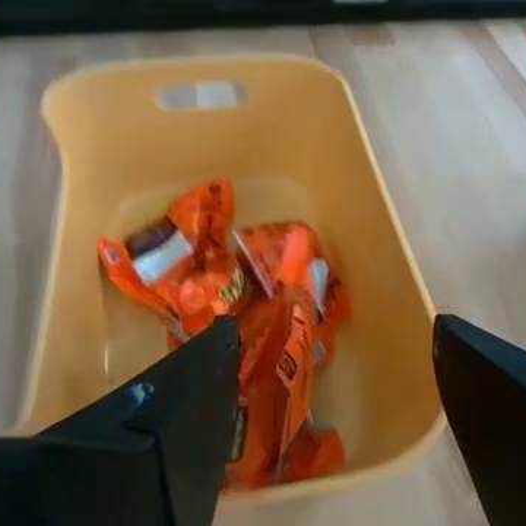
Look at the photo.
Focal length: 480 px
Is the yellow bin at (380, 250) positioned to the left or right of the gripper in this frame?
Right, judging by the image.

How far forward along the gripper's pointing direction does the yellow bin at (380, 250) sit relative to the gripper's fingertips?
3.4 in from the fingertips.

